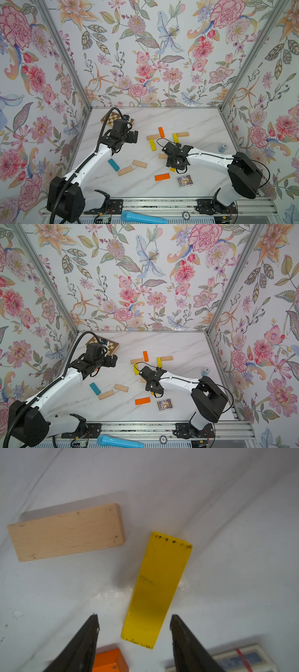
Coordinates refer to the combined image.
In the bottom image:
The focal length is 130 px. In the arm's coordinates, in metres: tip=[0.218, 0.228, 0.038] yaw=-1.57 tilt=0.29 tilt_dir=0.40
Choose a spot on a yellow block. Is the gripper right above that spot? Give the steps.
Yellow block: at (157, 586)
Spot straight below the gripper: (135, 613)
Error right in the image ≈ 0.016 m
Error up in the image ≈ 0.023 m
Image right, in the arm's axes = (cos(yaw), sin(yaw)) = (cos(-1.57), sin(-1.57)) = (0.001, -1.000)
Image up, in the arm's axes = (-sin(yaw), cos(yaw)) = (1.000, 0.001)
Move = error right × image right + error up × image up = 0.016 × (0.001, -1.000) + 0.023 × (1.000, 0.001) = (0.023, -0.016) m
New position = tip + move = (0.218, 0.228) + (0.023, -0.016) = (0.241, 0.212) m
Distance to move = √(0.023² + (-0.016)²) = 0.028 m
Lined up (within 0.02 m)? 0.028 ≥ 0.02, so no
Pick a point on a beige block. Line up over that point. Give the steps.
Beige block: at (66, 533)
Spot straight below the gripper: (135, 613)
Error right in the image ≈ -0.054 m
Error up in the image ≈ 0.059 m
Image right, in the arm's axes = (cos(yaw), sin(yaw)) = (cos(-1.57), sin(-1.57)) = (0.001, -1.000)
Image up, in the arm's axes = (-sin(yaw), cos(yaw)) = (1.000, 0.001)
Move = error right × image right + error up × image up = -0.054 × (0.001, -1.000) + 0.059 × (1.000, 0.001) = (0.059, 0.054) m
New position = tip + move = (0.218, 0.228) + (0.059, 0.054) = (0.277, 0.282) m
Distance to move = √(0.059² + 0.054²) = 0.080 m
Already lined up (within 0.02 m)? 0.080 ≥ 0.02, so no
